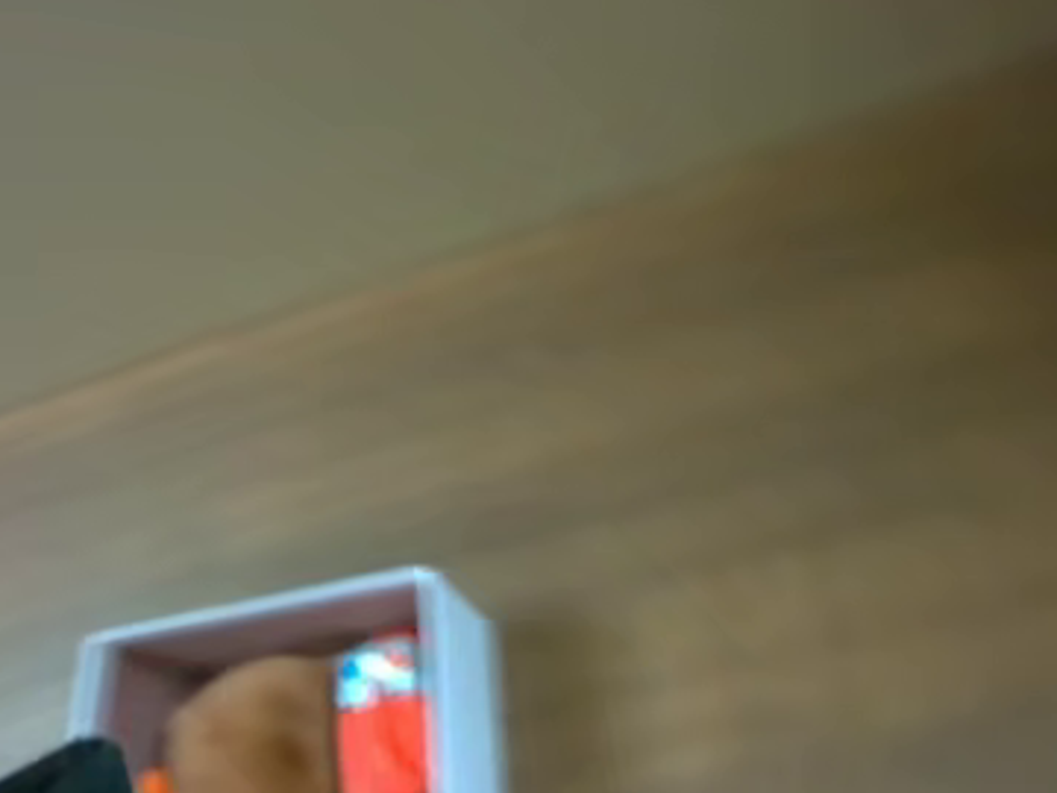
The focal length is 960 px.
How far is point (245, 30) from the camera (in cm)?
51.1
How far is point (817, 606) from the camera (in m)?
0.50
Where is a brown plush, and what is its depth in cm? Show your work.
Location: (253, 732)
Opposite edges: (170, 769), (333, 745)
Apparent span = √((333 − 170)² + (769 − 745)²) = 165 px
Real span ≈ 7.9 cm
Distance from the camera = focal length × real span ÷ apparent span = 960 × 7.9 ÷ 165 = 46.0 cm
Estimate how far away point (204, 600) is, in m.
0.59
